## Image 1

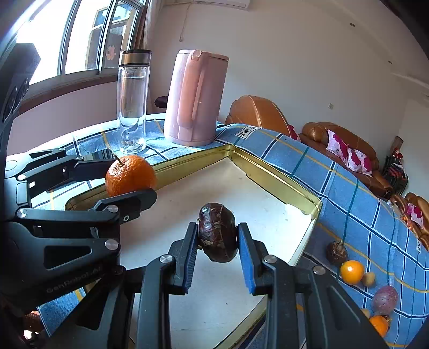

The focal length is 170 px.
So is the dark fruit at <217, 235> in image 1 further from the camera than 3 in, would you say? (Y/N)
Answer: Y.
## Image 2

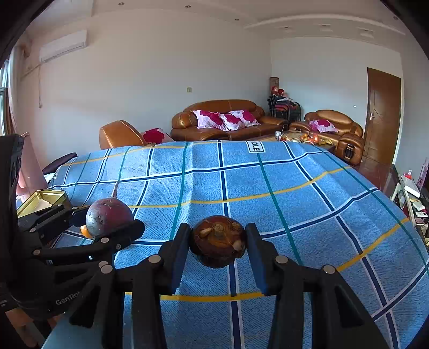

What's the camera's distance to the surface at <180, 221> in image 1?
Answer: Around 7.8 in.
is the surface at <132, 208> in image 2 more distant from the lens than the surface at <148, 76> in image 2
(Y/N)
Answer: N.
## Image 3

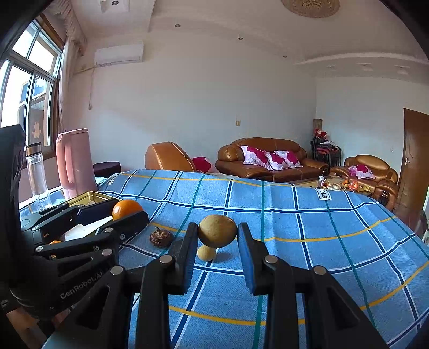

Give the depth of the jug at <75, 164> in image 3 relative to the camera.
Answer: Its depth is about 14.4 in.
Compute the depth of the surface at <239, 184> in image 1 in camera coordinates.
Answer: 11.0 in, roughly.
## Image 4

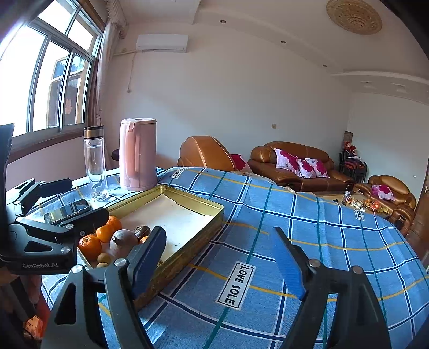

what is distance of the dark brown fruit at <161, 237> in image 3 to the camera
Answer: Looks like 9.9 in.
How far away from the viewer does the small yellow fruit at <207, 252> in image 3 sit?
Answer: It's about 8.9 in away.
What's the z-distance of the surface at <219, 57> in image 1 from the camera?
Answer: The camera is 10.6 in from the surface at <219, 57> in image 1.
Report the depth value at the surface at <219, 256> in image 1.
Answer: Its depth is about 4.1 in.
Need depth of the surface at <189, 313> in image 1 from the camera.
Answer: It's about 4.4 in away.
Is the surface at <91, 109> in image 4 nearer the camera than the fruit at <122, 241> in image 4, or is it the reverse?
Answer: The closer one is the fruit at <122, 241> in image 4.
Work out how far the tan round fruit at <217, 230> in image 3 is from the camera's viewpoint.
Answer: The depth is 4.4 in.
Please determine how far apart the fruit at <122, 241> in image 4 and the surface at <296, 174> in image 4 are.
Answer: That's roughly 95.4 in.
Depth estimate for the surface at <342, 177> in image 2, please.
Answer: Somewhere near 8.6 in.
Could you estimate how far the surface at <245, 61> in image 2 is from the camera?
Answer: Close to 114.3 in.
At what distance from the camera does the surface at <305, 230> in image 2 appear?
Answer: It's 7.4 in away.
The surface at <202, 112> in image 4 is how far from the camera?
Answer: Depth: 94.9 in.
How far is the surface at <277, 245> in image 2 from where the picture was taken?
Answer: 7.3 in or so.
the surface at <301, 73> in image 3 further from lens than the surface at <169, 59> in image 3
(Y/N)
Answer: Y.
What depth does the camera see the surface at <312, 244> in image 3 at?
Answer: About 9.5 in.
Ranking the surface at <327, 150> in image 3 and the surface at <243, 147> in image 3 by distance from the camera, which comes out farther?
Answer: The farther one is the surface at <327, 150> in image 3.
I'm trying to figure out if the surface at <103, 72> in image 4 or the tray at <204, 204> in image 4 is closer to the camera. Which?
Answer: The closer one is the tray at <204, 204> in image 4.
